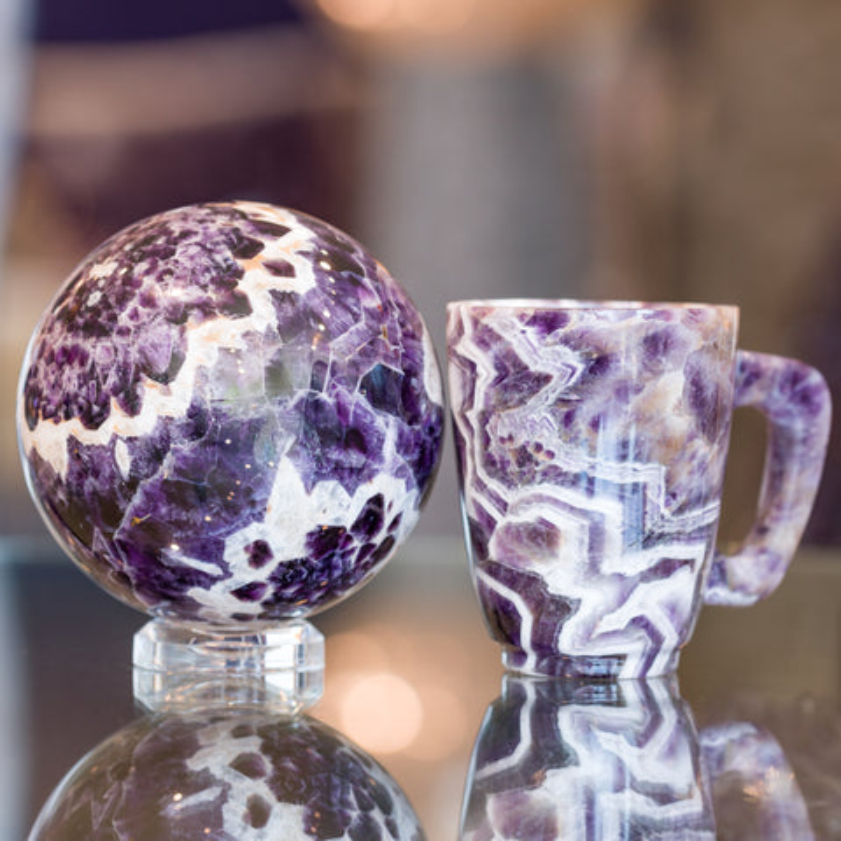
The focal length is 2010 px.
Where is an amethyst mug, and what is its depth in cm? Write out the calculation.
Location: (619, 475)
Edges: (594, 675), (640, 303)
Span in pixels = √((640 − 594)² + (675 − 303)²) = 375 px
True span ≈ 9.3 cm
Distance from the camera = focal length × true span / span in pixels = 2010 × 9.3 / 375 = 49.8 cm
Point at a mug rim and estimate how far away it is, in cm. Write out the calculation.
Location: (584, 305)
Edges: (447, 305), (738, 309)
Span in pixels = √((738 − 447)² + (309 − 305)²) = 291 px
True span ≈ 7.2 cm
Distance from the camera = focal length × true span / span in pixels = 2010 × 7.2 / 291 = 49.7 cm
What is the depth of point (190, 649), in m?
0.508
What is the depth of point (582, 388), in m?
0.489
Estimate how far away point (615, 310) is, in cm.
48.6
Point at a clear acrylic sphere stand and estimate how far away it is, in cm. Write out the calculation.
Location: (228, 666)
Edges: (134, 666), (323, 666)
Span in pixels = 323 − 134 = 189 px
True span ≈ 4.8 cm
Distance from the camera = focal length × true span / span in pixels = 2010 × 4.8 / 189 = 51.0 cm
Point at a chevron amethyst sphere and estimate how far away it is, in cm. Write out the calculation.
Location: (232, 416)
Edges: (25, 465), (435, 363)
Span in pixels = √((435 − 25)² + (465 − 363)²) = 422 px
True span ≈ 10.0 cm
Distance from the camera = focal length × true span / span in pixels = 2010 × 10.0 / 422 = 47.6 cm
